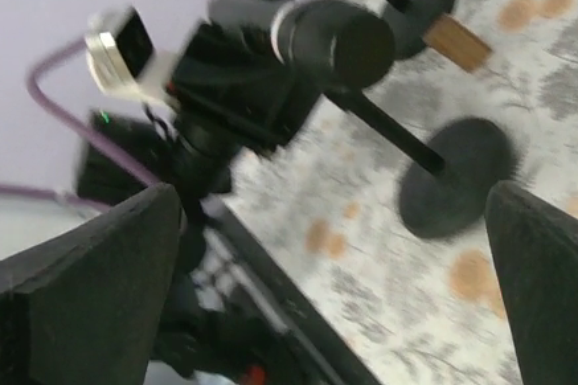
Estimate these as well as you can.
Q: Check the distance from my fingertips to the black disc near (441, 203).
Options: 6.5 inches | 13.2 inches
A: 13.2 inches
